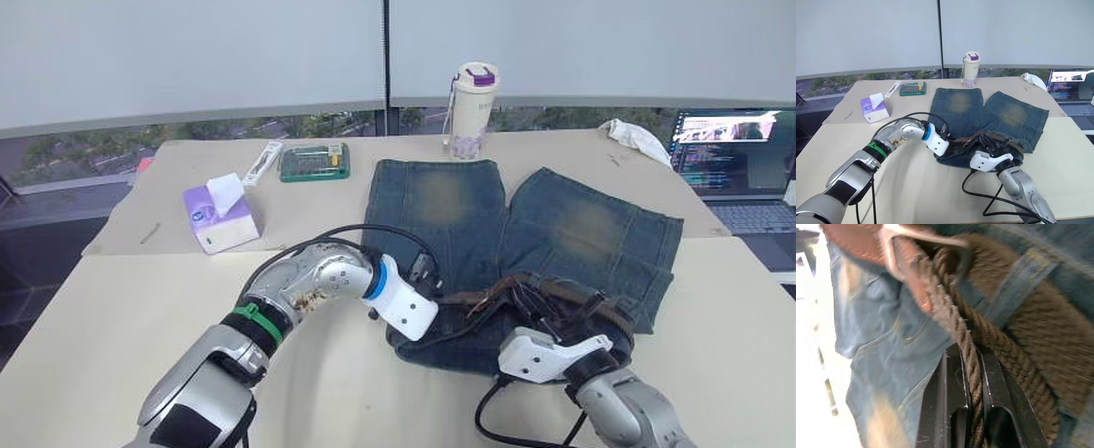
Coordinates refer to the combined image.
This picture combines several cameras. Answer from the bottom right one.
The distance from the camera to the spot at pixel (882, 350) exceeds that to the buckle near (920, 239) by 18.7 cm.
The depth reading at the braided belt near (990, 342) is 9.6 cm.
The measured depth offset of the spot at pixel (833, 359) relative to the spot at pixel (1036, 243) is 41.5 cm.
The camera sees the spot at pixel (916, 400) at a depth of 24.0 cm.
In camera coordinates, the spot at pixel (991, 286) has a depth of 12.7 cm.
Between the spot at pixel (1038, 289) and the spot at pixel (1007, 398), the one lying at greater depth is the spot at pixel (1038, 289).
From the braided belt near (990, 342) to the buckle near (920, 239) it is 5.9 cm.
